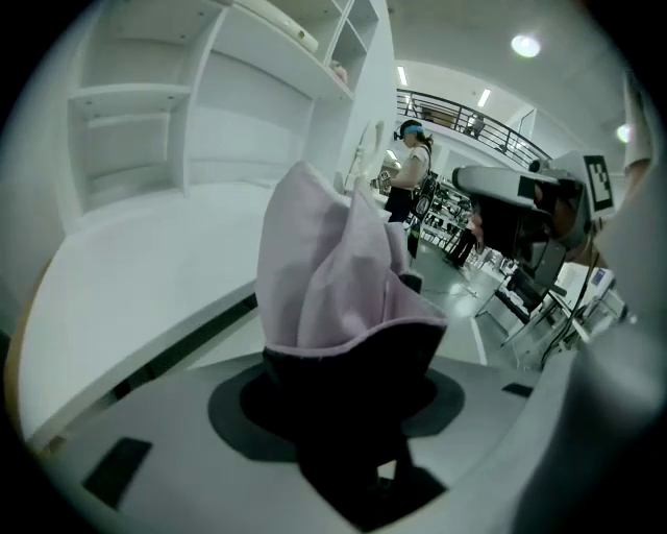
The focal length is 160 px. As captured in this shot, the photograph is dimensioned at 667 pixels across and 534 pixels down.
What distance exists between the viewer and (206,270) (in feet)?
0.41

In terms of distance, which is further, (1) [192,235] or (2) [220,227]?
(2) [220,227]

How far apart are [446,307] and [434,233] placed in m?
2.63

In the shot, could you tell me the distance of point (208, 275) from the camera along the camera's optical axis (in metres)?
0.12

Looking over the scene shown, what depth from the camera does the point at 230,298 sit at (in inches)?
4.50

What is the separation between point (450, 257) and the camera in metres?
2.78

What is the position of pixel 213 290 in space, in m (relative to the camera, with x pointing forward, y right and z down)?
(0.109, -0.098, 0.019)

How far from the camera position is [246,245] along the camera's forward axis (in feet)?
0.58

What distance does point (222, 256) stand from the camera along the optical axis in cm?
14.8

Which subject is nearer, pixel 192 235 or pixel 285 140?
pixel 192 235

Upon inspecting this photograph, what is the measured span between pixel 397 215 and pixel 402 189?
220 mm

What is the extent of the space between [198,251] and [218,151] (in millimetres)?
584

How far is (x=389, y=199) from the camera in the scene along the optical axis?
124.8cm

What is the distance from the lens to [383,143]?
5.296ft

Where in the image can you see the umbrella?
[335,260]

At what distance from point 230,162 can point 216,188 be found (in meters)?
0.21

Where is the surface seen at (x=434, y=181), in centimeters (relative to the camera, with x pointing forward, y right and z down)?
(105.1, 80.5, -69.0)

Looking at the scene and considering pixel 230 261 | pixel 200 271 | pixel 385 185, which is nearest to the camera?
pixel 200 271
